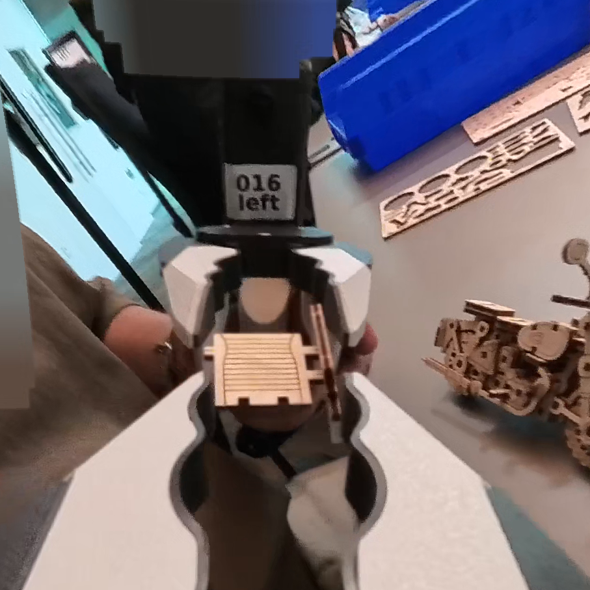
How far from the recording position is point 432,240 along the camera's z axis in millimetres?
470

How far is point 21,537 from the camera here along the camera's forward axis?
73mm

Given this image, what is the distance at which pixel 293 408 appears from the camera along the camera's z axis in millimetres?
143

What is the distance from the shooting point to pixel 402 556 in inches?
2.83

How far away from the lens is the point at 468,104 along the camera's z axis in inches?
26.70

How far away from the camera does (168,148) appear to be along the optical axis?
1243 millimetres

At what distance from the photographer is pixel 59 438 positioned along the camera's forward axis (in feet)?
0.911

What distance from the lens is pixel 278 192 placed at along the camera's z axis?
30.6cm
